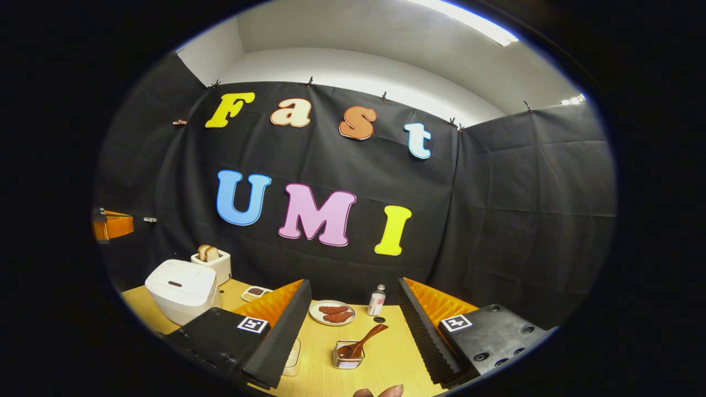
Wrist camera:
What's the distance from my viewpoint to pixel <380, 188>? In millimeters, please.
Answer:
929
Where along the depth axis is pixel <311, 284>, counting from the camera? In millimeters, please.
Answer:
824
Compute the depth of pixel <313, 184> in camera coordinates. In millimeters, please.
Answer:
862
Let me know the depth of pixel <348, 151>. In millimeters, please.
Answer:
926
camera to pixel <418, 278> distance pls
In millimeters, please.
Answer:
923
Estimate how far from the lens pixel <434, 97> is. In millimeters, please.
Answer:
1243
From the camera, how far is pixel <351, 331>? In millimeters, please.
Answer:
502
